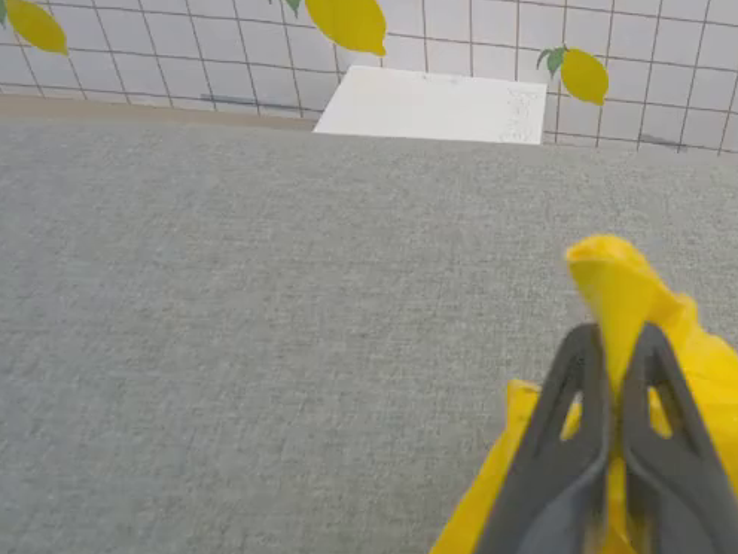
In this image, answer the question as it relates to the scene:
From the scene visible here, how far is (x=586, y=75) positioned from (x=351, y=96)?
0.256 metres

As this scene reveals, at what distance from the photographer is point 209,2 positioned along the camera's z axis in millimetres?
852

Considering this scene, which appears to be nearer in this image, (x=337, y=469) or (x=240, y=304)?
(x=337, y=469)

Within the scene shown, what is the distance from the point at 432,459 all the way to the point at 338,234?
0.354 ft

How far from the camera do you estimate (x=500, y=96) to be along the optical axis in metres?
0.796

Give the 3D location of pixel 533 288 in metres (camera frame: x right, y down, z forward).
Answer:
(0.055, 0.003, 0.244)

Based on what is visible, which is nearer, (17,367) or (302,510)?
(302,510)

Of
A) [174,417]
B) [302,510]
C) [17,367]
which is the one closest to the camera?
[302,510]

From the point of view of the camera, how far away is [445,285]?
0.822ft

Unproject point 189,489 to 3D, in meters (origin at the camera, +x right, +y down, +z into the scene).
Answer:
(-0.044, 0.054, 0.204)

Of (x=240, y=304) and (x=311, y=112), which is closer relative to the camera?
(x=240, y=304)

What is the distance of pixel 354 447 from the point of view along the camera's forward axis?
20.5cm

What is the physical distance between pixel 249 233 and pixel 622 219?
0.139 m

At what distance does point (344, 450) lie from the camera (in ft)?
0.671

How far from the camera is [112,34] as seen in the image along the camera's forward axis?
91.0cm

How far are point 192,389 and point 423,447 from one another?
2.77 inches

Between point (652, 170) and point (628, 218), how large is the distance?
4.2 cm

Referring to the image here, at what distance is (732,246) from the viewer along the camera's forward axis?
0.252 m

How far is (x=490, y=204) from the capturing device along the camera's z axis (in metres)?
0.288

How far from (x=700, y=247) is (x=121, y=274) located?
0.663 ft

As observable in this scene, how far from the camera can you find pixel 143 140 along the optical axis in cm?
35.6

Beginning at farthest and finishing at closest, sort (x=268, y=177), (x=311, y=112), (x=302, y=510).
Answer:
(x=311, y=112), (x=268, y=177), (x=302, y=510)

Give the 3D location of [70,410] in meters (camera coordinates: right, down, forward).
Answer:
(-0.080, 0.037, 0.231)
